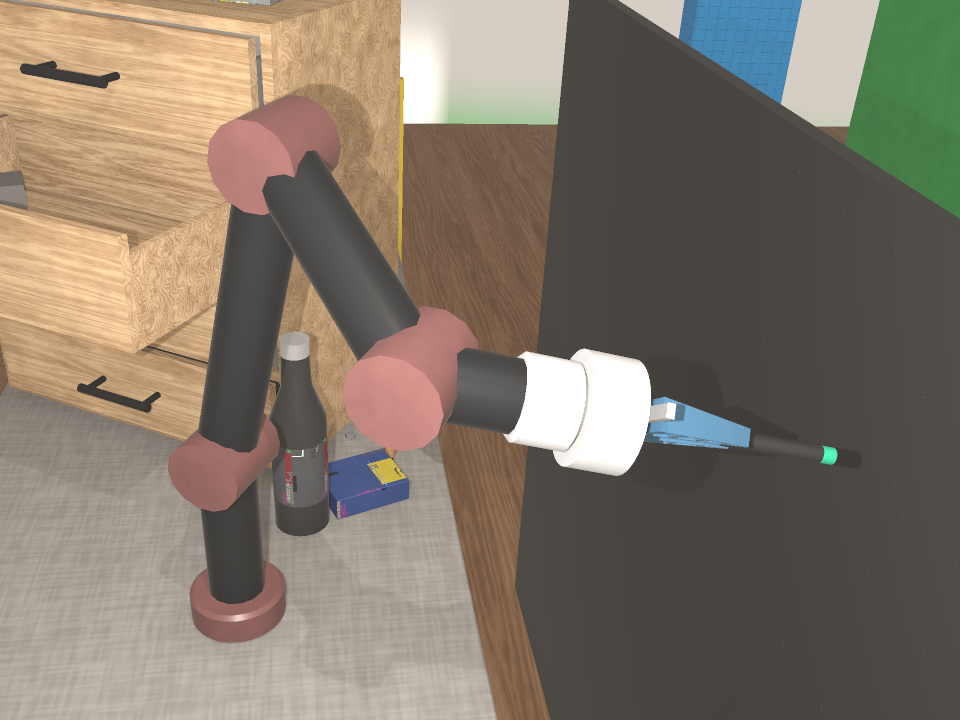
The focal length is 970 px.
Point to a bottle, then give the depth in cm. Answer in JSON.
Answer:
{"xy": [299, 444], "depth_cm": 101.0}

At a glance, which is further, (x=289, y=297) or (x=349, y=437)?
(x=349, y=437)

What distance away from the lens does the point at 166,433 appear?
1.202 meters

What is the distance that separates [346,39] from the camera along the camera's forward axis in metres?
1.041

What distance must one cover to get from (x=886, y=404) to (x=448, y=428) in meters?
2.177

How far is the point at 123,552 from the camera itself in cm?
103.2

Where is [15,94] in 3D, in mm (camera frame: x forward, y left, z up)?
(1054, 503, 288)

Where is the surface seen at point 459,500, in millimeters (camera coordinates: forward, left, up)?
(2599, 55, -376)

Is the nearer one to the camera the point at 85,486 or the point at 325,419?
the point at 325,419

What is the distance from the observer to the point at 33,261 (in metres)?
0.862

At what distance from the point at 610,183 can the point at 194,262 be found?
74.0 cm

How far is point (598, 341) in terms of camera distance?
155.7 centimetres

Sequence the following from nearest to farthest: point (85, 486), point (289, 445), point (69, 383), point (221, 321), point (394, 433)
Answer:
point (394, 433)
point (221, 321)
point (289, 445)
point (85, 486)
point (69, 383)

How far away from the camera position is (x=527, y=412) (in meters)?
0.632

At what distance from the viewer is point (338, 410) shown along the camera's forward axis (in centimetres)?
123.6

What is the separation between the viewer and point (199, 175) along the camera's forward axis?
43.14 inches

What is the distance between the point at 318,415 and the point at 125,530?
0.850 ft

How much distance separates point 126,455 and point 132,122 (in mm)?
408

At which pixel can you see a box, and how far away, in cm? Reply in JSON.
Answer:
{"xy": [365, 483], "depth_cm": 111.4}
